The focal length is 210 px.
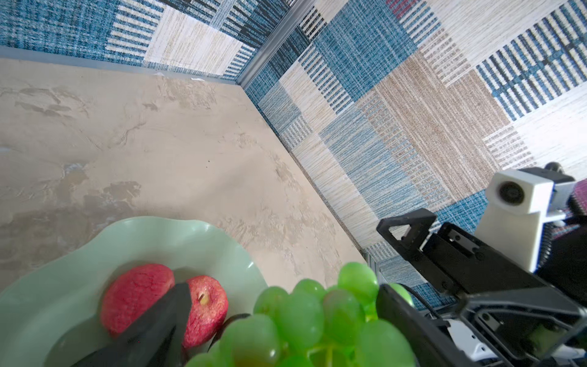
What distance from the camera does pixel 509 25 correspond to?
464 mm

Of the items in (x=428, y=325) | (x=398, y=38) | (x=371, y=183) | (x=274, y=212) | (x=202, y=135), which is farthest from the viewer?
(x=371, y=183)

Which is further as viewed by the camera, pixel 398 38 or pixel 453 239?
pixel 398 38

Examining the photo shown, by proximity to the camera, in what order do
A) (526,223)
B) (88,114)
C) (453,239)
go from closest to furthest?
(526,223) < (453,239) < (88,114)

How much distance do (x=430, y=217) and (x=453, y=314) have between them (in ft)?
0.39

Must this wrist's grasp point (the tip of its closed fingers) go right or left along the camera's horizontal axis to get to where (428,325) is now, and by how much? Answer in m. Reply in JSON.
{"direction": "right", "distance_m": 0.048}

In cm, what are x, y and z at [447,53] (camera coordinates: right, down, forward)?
(41.5, -29.0, 51.5)

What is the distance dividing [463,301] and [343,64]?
0.61m

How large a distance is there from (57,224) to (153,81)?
289 mm

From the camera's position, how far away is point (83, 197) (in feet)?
0.71

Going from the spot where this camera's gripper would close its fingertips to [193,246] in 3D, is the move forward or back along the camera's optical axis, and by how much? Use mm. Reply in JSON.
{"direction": "forward", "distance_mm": 138}

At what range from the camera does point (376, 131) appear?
0.63m

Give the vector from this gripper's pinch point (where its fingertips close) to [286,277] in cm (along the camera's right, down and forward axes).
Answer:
(0.8, 12.2, 28.4)

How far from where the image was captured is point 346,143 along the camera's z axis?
2.199ft

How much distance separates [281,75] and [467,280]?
2.165 ft

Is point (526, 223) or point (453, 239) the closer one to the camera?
point (526, 223)

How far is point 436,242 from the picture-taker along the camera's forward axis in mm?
253

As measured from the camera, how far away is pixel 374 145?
640mm

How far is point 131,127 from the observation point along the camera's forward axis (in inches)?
11.91

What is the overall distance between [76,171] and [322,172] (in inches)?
24.54

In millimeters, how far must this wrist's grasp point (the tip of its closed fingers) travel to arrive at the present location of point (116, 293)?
154

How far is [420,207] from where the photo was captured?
2.102ft

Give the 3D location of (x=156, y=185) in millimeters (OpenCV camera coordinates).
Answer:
(-175, 10, 286)

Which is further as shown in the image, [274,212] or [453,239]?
[274,212]

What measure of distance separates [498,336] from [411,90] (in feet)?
1.83

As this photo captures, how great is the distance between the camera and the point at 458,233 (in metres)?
0.24

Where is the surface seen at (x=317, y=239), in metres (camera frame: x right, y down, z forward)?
(0.091, 0.151, 0.533)
